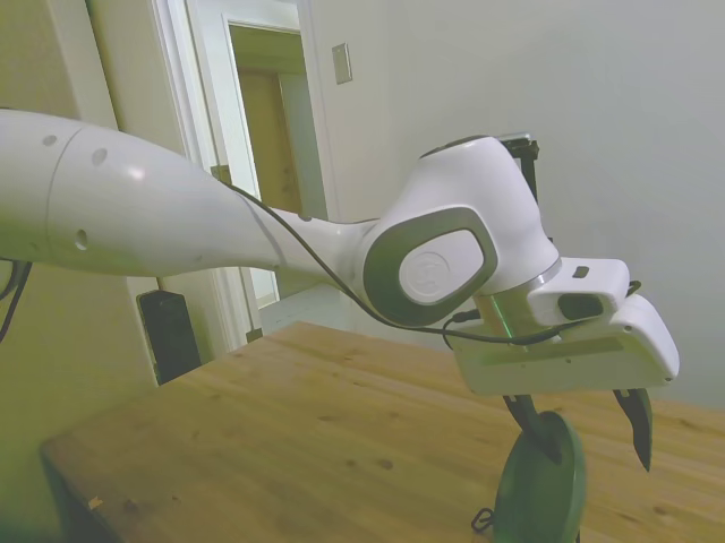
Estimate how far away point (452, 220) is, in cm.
34.4
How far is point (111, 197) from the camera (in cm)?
29.3
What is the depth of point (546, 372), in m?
0.419
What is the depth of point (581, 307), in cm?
35.6
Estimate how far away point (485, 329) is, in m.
0.441
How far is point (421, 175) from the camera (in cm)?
36.8
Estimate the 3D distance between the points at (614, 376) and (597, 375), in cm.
1.3
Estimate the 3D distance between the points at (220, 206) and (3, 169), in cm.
14.2
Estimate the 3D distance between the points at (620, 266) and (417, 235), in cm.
17.7
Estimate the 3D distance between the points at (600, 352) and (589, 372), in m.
0.025
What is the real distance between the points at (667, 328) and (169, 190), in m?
0.402
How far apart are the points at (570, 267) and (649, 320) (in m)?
0.072
